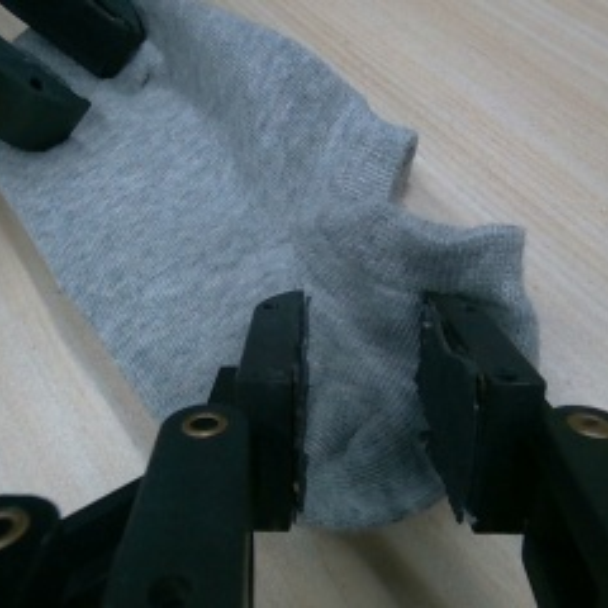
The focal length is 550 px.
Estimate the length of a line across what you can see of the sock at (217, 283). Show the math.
Real span: about 7.3 cm
Opposite edges: (135, 389), (361, 100)
Apparent span = sqrt((361 - 135)^2 + (389 - 100)^2) = 367 px
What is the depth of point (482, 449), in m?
0.070
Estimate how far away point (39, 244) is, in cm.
12.9
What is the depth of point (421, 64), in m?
0.159
